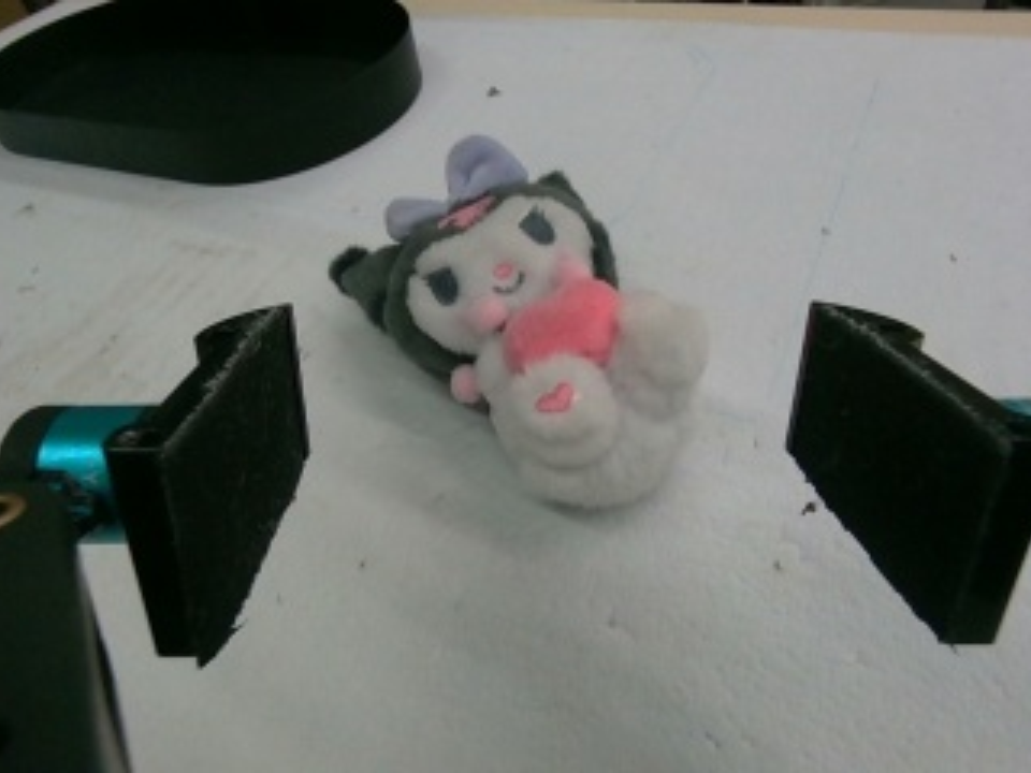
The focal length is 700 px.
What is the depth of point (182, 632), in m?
0.08
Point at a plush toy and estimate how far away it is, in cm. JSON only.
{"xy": [491, 294], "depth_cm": 17.8}
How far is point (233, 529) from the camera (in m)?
0.09
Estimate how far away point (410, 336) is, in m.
0.20
